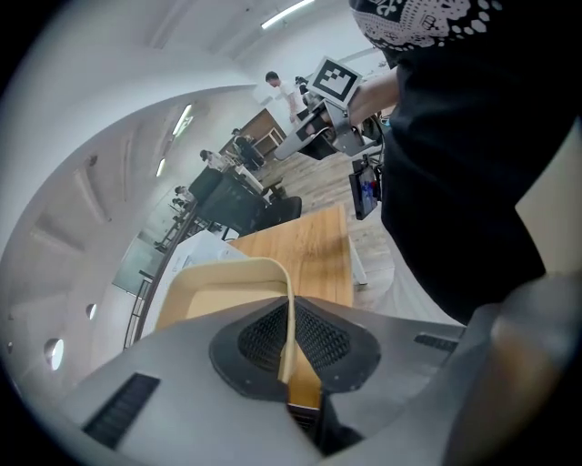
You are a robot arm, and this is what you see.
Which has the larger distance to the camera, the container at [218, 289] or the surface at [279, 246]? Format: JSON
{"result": "surface at [279, 246]"}
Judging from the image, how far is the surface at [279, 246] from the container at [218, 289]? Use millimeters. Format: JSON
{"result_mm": 375}
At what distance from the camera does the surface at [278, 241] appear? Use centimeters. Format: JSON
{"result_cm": 54.7}
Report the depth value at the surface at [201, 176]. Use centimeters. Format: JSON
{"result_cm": 99.7}
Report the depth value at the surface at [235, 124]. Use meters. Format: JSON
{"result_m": 3.892}
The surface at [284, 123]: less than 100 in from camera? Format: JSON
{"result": false}
